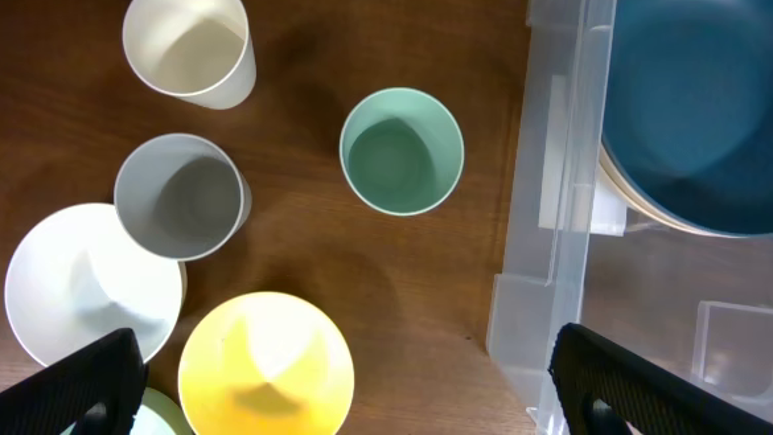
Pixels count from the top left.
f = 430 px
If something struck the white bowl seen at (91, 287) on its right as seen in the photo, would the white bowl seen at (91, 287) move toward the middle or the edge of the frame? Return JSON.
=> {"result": "the edge"}
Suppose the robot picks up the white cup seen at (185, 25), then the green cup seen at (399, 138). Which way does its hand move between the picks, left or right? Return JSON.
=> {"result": "right"}
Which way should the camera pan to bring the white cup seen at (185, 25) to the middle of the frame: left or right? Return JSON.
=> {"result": "left"}
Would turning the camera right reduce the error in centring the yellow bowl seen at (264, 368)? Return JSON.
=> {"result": "no"}
